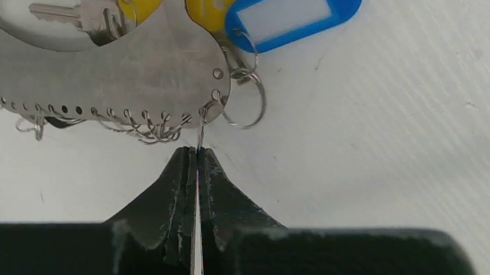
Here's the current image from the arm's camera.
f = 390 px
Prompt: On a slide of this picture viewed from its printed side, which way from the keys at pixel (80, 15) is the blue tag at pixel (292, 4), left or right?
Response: right

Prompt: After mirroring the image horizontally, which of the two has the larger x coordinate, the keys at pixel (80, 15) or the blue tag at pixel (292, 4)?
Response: the keys

